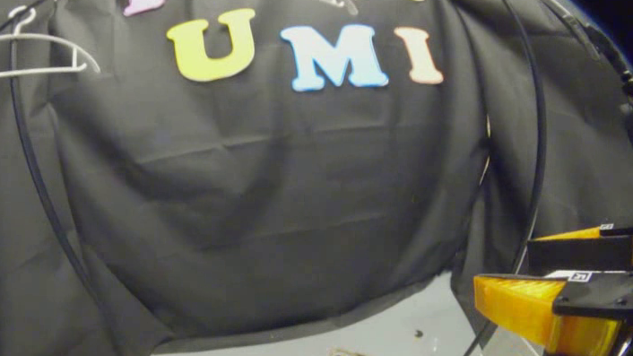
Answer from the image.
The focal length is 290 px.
Range to the black curved rail pole at (45, 199)?
1) 707 mm
2) 377 mm

2) 377 mm

How much depth separates the spot at (239, 304) from the spot at (423, 268)?
1) 549 mm
2) 276 mm
3) 138 mm
4) 69 mm

2) 276 mm

Is the camera closer to the spot at (421, 222) than to the spot at (264, 287)?
1) Yes
2) No

2) No

